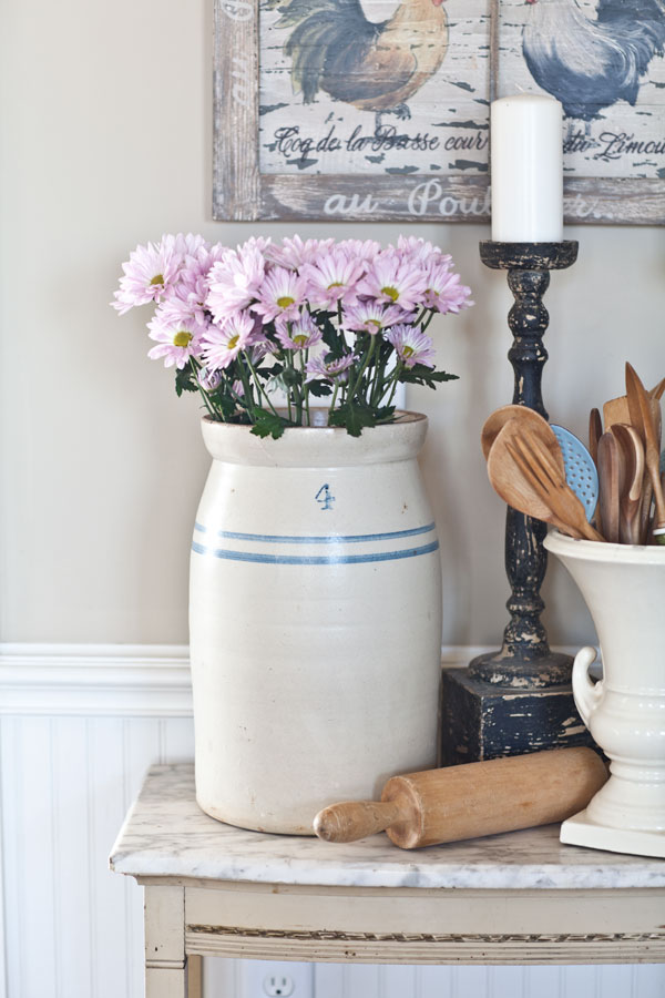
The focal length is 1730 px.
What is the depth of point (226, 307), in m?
1.68
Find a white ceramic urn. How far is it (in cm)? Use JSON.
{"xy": [313, 619], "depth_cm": 173.7}
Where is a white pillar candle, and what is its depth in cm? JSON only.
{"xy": [527, 169], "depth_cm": 181.4}
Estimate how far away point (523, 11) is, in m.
1.93
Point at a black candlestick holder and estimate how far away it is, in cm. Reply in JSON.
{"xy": [527, 653], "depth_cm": 191.0}
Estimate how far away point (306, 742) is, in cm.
176.1
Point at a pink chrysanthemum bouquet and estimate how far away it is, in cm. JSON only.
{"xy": [295, 325], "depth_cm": 169.8}
